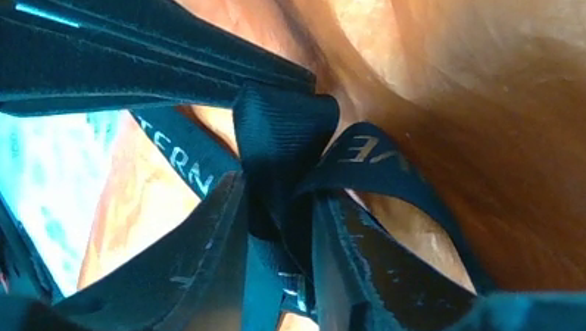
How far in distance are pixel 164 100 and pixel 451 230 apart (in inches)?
2.66

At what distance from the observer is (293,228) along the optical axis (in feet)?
0.48

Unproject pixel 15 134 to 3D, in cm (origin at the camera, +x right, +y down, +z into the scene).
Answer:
(-21.5, -2.4, 48.8)

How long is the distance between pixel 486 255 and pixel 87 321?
80 millimetres

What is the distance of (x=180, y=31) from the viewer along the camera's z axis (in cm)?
12.5

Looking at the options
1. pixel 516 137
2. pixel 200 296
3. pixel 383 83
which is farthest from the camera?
pixel 383 83

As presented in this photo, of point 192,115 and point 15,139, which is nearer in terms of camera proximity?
point 192,115

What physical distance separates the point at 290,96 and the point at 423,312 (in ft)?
0.25

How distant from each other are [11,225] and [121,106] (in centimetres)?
41.0

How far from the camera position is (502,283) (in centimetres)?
12.2

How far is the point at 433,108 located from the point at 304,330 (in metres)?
0.10

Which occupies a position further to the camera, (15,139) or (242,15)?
(15,139)

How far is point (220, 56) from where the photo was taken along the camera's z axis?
132mm

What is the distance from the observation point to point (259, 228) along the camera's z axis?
0.506ft

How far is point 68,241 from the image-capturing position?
44.4 cm

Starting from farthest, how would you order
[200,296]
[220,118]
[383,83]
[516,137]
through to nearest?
1. [220,118]
2. [383,83]
3. [516,137]
4. [200,296]

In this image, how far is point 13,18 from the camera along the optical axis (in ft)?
0.36

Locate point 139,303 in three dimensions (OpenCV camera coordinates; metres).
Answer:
(-0.018, 0.016, 0.075)

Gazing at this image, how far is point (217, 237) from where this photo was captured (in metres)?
0.10

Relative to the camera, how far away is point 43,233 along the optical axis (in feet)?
1.56

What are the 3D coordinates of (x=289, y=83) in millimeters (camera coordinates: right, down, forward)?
(-1, -19, 144)

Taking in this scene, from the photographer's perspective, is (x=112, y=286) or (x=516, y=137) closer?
(x=112, y=286)

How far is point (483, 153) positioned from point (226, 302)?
0.05 meters
